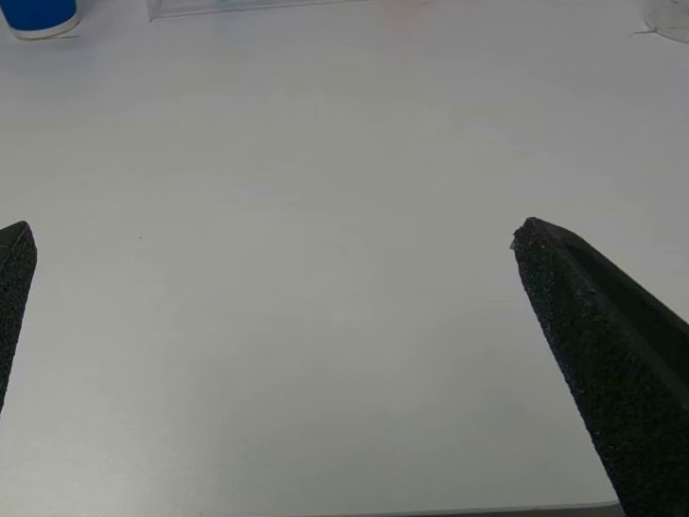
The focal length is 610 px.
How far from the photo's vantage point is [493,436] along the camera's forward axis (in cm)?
23.8

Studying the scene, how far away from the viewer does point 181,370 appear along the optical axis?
24.9 cm

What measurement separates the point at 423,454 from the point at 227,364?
0.277ft

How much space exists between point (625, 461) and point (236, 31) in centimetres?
45.3

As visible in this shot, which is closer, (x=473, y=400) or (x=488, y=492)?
(x=488, y=492)

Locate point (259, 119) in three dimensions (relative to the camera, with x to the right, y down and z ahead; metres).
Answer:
(-0.055, -0.088, 0.385)

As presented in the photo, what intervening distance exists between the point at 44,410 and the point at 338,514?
0.123 m

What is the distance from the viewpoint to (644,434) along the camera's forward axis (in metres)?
0.090

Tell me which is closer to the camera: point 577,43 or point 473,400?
point 473,400

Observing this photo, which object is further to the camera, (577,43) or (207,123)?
(577,43)

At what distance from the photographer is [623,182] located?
1.144ft

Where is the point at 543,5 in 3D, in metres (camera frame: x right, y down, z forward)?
(0.152, -0.198, 0.508)

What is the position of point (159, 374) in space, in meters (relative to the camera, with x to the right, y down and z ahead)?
(-0.078, 0.049, 0.247)

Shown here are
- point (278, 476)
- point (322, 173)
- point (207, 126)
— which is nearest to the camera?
point (278, 476)

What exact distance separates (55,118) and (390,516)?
323 mm

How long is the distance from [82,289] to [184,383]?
7.7 centimetres

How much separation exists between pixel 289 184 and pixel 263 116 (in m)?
0.072

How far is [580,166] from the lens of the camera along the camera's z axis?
35.8 centimetres

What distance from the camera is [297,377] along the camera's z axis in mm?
250

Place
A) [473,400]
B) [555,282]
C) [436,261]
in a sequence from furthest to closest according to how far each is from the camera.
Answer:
[436,261], [473,400], [555,282]

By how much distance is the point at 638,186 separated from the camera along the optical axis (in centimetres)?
34.6

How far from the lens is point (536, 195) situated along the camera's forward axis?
1.108 ft

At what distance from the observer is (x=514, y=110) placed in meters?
0.396
